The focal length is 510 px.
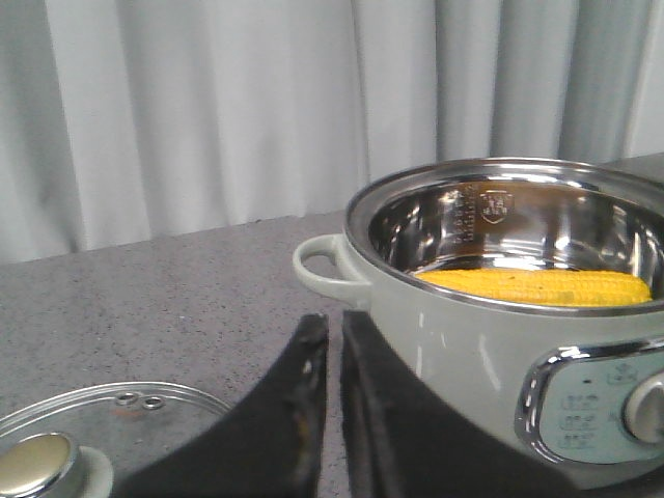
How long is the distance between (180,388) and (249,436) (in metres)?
0.379

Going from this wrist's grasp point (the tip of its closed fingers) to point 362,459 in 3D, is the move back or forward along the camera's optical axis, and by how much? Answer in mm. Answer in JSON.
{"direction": "back", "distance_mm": 42}

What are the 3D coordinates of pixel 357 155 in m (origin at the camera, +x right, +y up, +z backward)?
(0.034, 0.101, -0.704)

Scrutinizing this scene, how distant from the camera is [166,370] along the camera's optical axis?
434 mm

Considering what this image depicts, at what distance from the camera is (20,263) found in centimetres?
63.3

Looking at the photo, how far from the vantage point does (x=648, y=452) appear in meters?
0.265

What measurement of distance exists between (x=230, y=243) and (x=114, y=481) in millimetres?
345

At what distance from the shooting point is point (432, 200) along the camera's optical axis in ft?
1.423

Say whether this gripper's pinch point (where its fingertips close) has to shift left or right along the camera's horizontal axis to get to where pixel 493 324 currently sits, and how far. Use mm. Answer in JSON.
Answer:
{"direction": "right", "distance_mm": 79}

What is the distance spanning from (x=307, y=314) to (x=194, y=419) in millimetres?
149

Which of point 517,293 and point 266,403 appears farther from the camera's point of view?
point 517,293

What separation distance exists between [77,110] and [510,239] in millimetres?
492

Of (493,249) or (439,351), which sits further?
(493,249)

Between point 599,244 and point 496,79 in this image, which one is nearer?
point 599,244

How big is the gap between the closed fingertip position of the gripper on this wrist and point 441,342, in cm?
16.7

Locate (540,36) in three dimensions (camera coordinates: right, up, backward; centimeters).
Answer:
(30.0, 27.7, -74.7)

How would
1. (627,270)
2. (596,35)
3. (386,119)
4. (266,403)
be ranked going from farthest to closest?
(596,35) > (386,119) > (627,270) > (266,403)

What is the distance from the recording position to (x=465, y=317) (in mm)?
258

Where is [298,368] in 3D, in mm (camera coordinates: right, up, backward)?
(-6, -23, -85)

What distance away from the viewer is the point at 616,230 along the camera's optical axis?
0.391 m

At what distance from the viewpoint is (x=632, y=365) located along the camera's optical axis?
241 mm

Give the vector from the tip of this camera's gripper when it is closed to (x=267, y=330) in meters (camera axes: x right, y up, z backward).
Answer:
(-0.061, -0.062, -0.361)

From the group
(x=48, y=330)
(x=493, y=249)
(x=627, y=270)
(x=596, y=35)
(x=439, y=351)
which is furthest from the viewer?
(x=596, y=35)

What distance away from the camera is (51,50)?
0.571 meters

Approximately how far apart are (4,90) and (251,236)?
0.316 meters

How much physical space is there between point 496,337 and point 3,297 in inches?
21.03

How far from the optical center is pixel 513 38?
748mm
